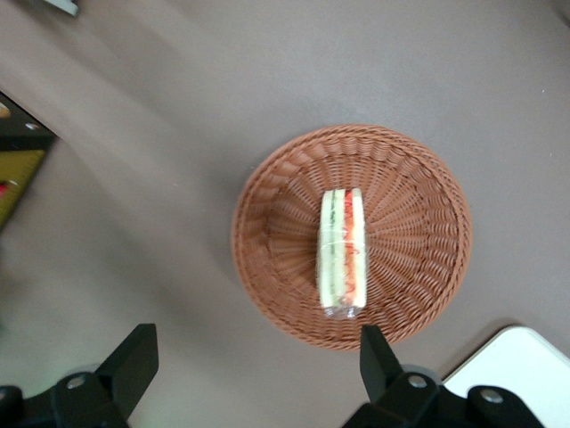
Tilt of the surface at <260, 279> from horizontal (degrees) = 56
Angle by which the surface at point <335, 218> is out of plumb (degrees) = 44
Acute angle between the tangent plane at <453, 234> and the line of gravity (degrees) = 28
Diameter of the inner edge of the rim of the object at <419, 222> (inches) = 10.7
